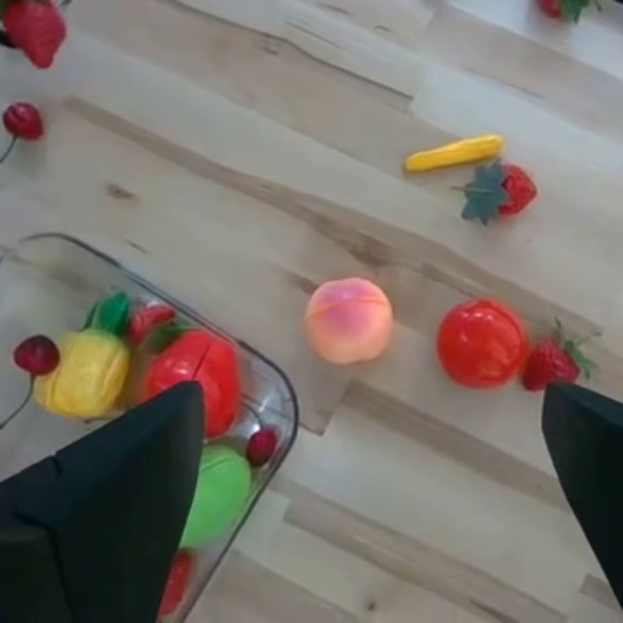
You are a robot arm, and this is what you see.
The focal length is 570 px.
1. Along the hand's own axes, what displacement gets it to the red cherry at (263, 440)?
It's 54 mm left, 140 mm down and 199 mm forward.
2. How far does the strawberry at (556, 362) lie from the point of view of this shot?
Close to 336 mm.
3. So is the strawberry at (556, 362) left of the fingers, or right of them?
Confirmed: right.
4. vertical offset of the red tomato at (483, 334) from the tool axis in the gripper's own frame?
The TCP, moving up or down in the tool frame to center on the red tomato at (483, 334), needs to go 74 mm down.
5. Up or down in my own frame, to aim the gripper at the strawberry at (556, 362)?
In the gripper frame, pointing straight at the strawberry at (556, 362) requires the gripper to move down.
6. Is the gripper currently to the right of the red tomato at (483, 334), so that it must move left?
no
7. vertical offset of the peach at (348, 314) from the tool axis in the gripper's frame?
The up/down move of the end effector in its own frame that lines it up with the peach at (348, 314) is 62 mm down.
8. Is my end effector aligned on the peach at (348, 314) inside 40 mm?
no
